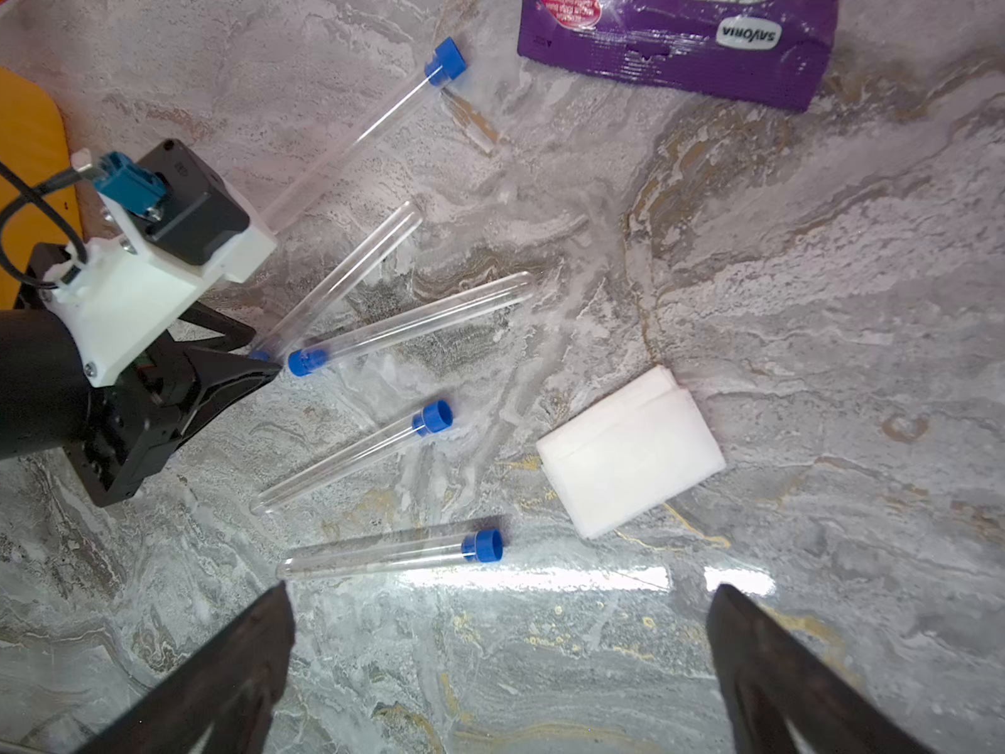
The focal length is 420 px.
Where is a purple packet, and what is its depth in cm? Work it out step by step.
Location: (681, 53)
Edge pixels: (522, 56), (830, 56)
Span in the image = 830 - 522 = 308 px
Real span ~ 13.3 cm
Distance = focal length * real span / span in the image = 420 * 13.3 / 308 = 18.1 cm
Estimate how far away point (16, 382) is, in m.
0.161
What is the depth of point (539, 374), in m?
0.227
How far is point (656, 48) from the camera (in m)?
0.188
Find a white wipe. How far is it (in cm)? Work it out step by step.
Location: (627, 450)
Edge pixels: (556, 491), (700, 412)
Span in the image = sqrt((700 - 556)**2 + (491 - 412)**2) = 164 px
Real span ~ 7.8 cm
Distance = focal length * real span / span in the image = 420 * 7.8 / 164 = 20.0 cm
